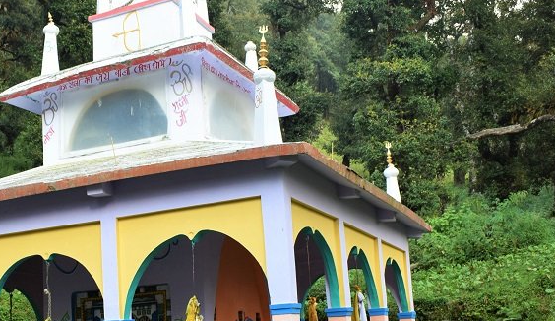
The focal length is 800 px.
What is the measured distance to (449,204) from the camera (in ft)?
100

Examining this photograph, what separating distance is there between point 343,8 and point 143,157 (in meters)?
21.9

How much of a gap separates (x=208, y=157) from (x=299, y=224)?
147 centimetres

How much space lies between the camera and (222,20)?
32416mm

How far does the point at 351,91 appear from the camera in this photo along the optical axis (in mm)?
30581

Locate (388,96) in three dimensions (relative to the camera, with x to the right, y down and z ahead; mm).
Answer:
(4099, -2354, 30569)

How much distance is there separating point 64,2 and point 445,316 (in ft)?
60.9

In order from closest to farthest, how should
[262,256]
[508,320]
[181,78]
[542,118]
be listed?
[262,256], [181,78], [508,320], [542,118]

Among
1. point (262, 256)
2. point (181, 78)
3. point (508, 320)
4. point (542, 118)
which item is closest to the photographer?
point (262, 256)

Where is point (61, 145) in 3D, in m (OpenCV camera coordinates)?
(-3.84, -0.28, 14.08)

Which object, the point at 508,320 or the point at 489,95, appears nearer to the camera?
the point at 508,320

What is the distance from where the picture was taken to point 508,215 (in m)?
25.2

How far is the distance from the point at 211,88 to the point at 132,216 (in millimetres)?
3958

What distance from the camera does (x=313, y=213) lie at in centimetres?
1052

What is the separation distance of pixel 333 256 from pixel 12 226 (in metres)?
4.47

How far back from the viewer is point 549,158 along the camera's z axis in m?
30.0

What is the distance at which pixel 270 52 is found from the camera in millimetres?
31896

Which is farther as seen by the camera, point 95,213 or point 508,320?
point 508,320

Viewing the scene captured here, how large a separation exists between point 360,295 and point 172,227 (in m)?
4.67

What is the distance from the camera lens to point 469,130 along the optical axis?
3125 cm

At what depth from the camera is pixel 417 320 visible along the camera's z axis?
17460mm

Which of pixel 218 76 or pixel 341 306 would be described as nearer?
pixel 341 306

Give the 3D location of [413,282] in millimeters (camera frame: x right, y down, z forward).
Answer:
(3434, 3084, 20586)
